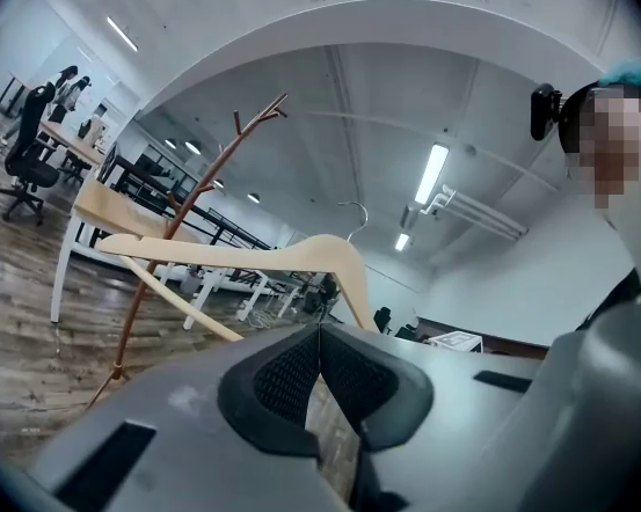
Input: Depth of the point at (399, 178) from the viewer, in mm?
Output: 3037 millimeters
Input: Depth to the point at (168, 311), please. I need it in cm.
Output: 137.5 centimeters
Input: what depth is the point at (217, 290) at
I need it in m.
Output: 2.566 meters
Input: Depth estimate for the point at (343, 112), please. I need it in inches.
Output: 83.7 inches
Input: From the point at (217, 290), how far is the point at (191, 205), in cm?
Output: 245.1 centimeters
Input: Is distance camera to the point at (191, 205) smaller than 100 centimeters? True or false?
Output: true
